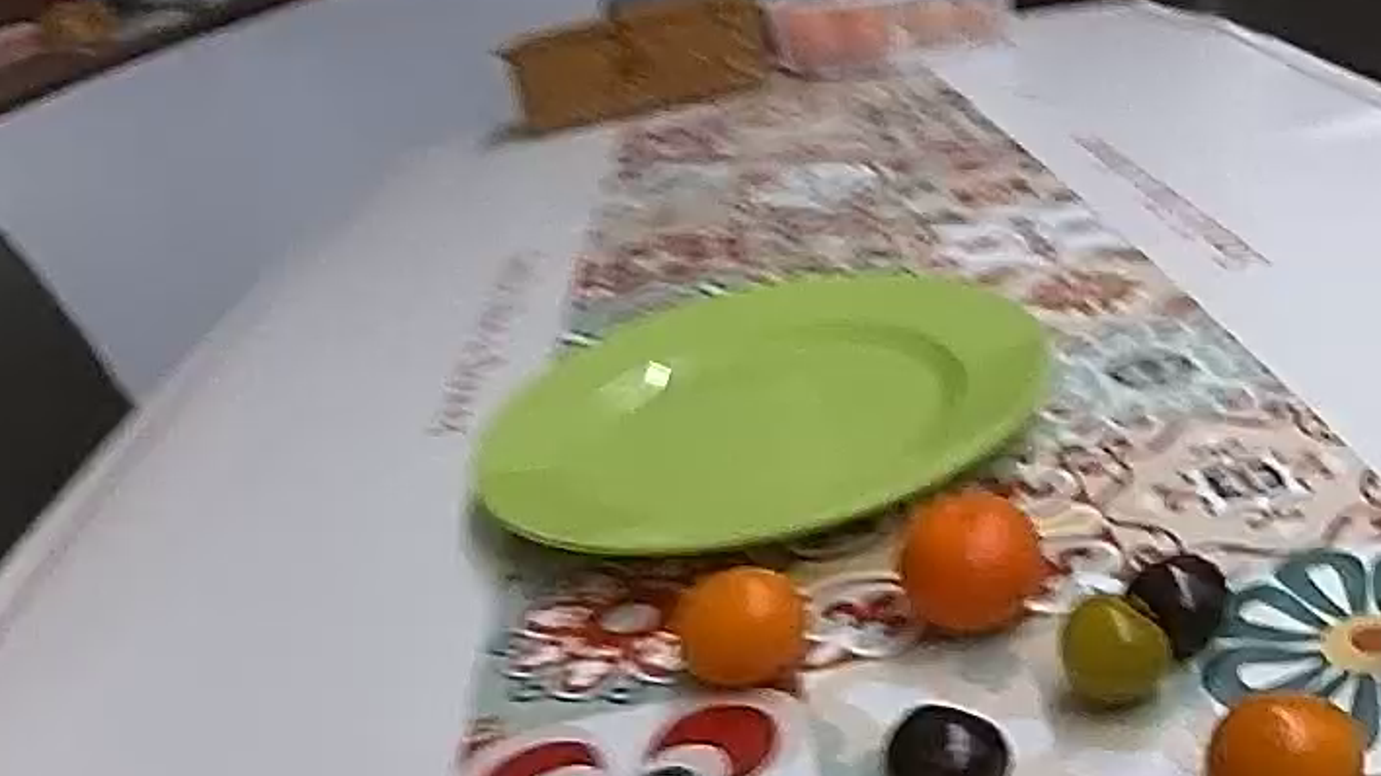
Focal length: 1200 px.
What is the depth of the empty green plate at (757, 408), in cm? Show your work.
Real size ≈ 21.7 cm
Opposite edges: (470, 465), (1050, 369)
Size in the image = √((1050 - 470)² + (465 - 369)²) = 588 px
Distance = focal length · real size / size in the image = 1200 · 21.7 / 588 = 44.3 cm
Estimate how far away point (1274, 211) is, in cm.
58.5
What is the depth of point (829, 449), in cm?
43.0
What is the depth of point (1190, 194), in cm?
63.1
